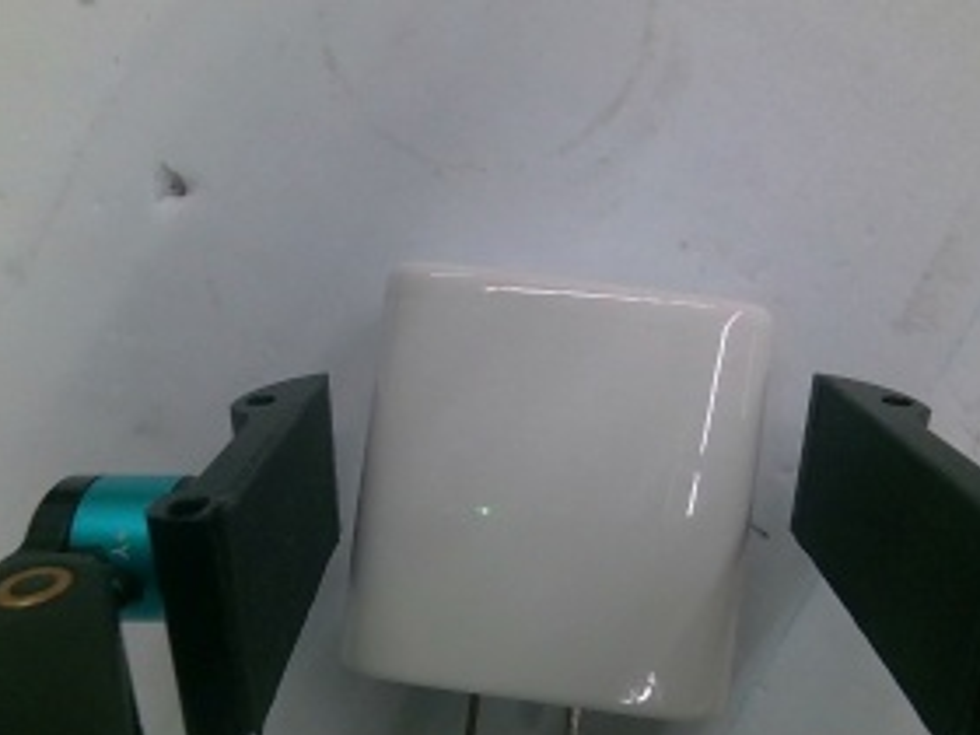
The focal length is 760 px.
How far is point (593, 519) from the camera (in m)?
0.089
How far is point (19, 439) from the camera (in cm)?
11.6
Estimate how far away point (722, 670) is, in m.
0.091
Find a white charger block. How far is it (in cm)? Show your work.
Location: (568, 407)
Opposite edges: (533, 699), (582, 285)
Size in the image = √((582 − 533)² + (699 − 285)²) = 417 px
Physical size ≈ 4.9 cm
Distance = focal length × physical size ÷ size in the image = 760 × 4.9 ÷ 417 = 8.9 cm
